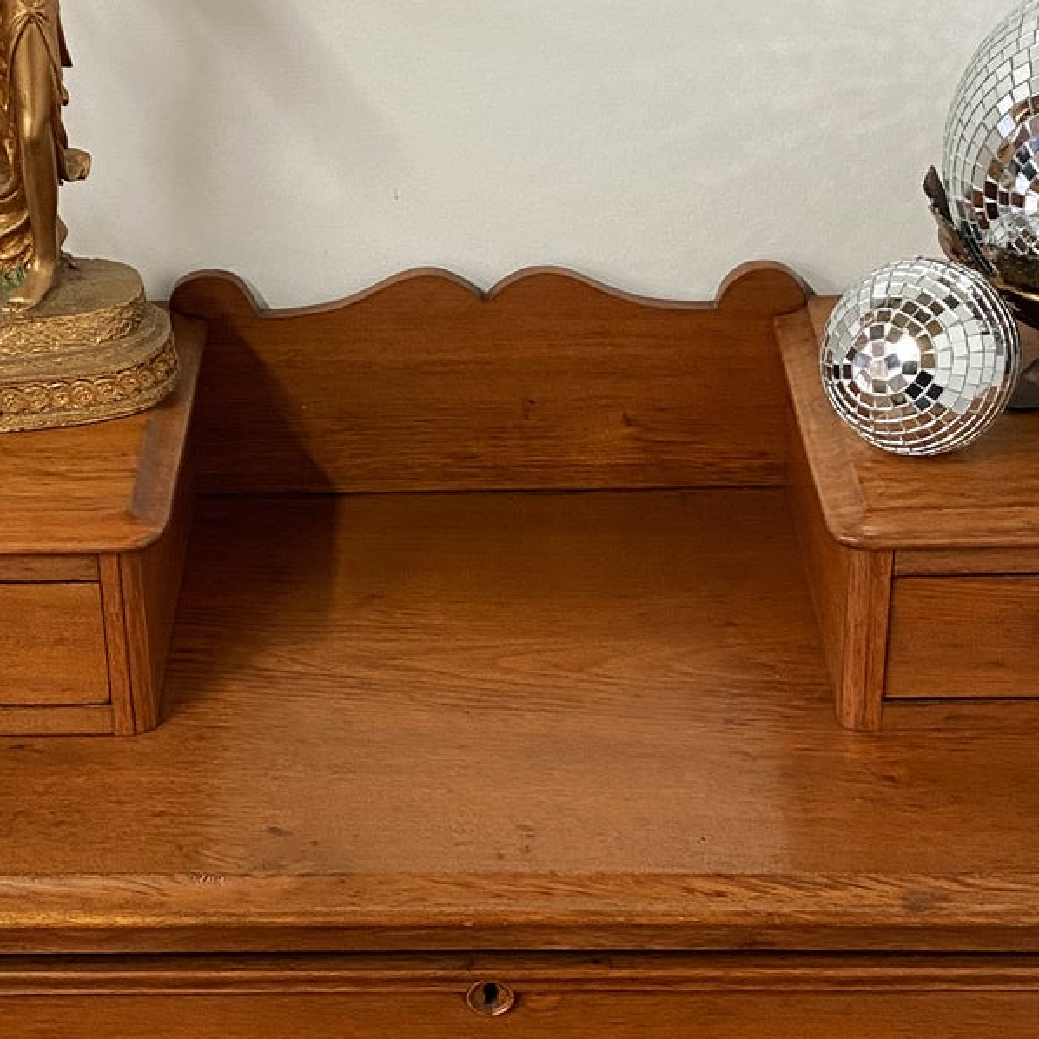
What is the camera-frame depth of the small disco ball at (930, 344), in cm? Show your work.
Opposite edges: (818, 357), (1018, 357)
True size across the view ≈ 11.5 cm
Size in the image = 1018 - 818 = 200 px
Focal length ≈ 2310 px
Distance from the camera = focal length * true size / size in the image = 2310 * 11.5 / 200 = 132.8 cm
